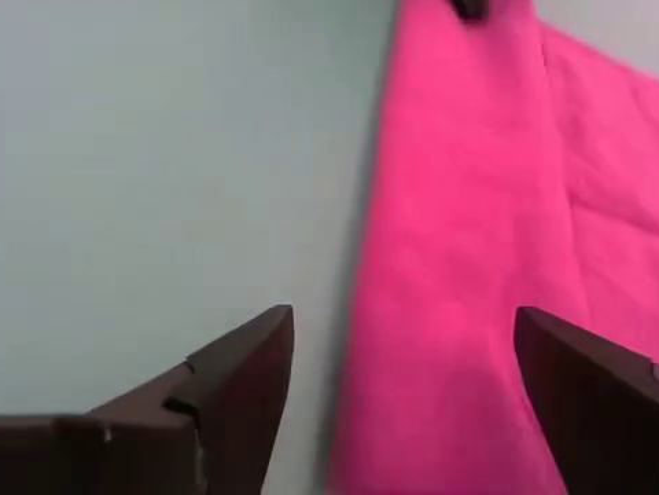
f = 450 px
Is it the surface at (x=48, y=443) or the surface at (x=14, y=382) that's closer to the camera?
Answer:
the surface at (x=48, y=443)
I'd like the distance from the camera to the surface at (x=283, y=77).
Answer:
7.8 inches
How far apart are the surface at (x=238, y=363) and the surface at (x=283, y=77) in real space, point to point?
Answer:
6.1 inches
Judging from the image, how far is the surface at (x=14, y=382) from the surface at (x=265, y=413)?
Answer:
3.2 inches
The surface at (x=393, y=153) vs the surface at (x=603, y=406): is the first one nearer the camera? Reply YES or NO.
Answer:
NO
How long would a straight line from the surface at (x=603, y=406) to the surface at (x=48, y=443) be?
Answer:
2.9 inches
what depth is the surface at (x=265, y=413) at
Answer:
3.4 inches
